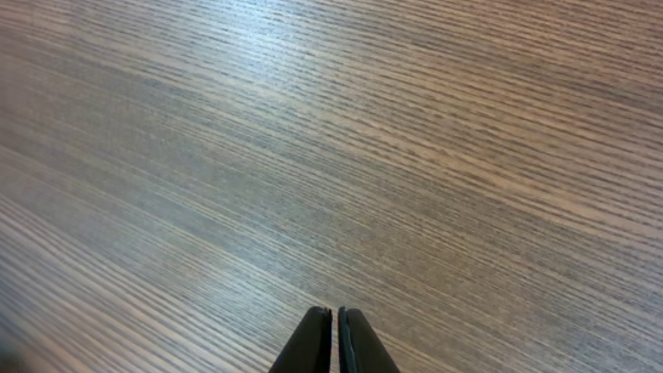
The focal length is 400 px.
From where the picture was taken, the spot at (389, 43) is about 174 mm away.
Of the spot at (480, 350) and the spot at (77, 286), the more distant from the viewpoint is the spot at (77, 286).
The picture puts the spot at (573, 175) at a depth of 156 mm.
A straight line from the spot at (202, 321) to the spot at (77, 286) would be 107 mm long.
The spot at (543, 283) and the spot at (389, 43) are 123 mm apart.
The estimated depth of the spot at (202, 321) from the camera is 238 mm.
